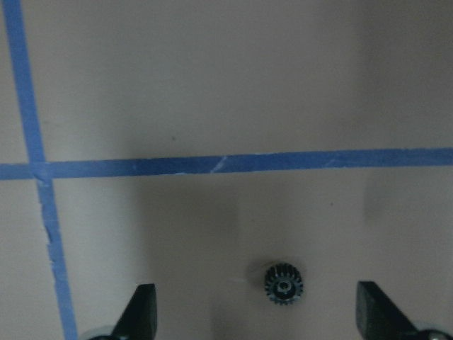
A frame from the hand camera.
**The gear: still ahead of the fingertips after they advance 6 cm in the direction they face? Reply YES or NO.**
NO

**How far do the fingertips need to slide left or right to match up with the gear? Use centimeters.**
2.0 to the right

